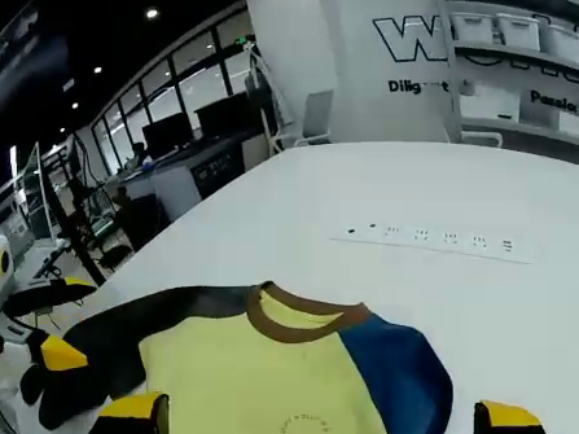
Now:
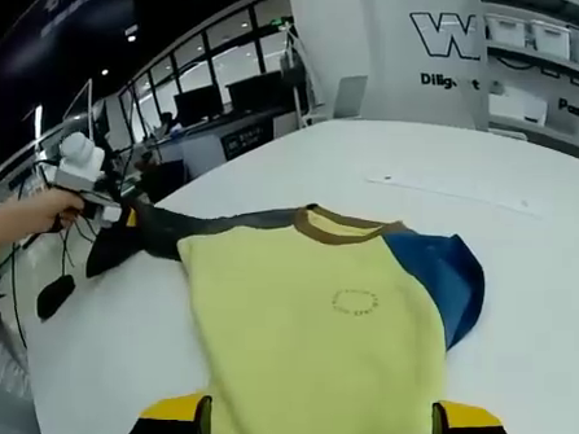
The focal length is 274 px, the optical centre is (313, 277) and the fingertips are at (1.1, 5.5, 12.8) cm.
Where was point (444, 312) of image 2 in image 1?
out of view
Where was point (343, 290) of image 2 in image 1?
[293, 417]
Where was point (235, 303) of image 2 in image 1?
[191, 430]
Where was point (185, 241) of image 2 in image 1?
[144, 344]
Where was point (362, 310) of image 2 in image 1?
out of view
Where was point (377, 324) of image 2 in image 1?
out of view
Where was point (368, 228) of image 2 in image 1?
[326, 315]
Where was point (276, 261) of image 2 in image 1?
[228, 369]
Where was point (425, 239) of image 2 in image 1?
[387, 333]
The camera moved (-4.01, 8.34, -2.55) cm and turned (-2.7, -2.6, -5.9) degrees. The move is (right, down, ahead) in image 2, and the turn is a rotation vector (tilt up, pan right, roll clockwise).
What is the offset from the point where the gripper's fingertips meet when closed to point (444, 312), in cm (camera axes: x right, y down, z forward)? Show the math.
Same point in image 1: out of view, so can't triangulate
Depth by eye ≈ 17.9 cm
Right of the camera ≈ 9.4 cm
Down from the camera ≈ 2.5 cm
From the fingertips = (right, down, depth) - fingertips = (9.4, 2.5, 17.9) - (1.1, 5.5, 12.8) = (8.3, -3.0, 5.1) cm
Between the fingers? no
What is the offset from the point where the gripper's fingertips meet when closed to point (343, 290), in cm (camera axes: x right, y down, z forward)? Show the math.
Same point in image 1: (293, 417)
Lens distortion: too large to triangulate
Depth by eye ≈ 23.1 cm
Right of the camera = (x - centre x) * depth / focal length = (343 - 313) * 23.1 / 274 = 2.5 cm
Down from the camera = (y - centre y) * depth / focal length = (290 - 277) * 23.1 / 274 = 1.1 cm
From the fingertips = (right, down, depth) - fingertips = (2.5, 1.1, 23.1) - (1.1, 5.5, 12.8) = (1.4, -4.4, 10.3) cm
Between the fingers? no
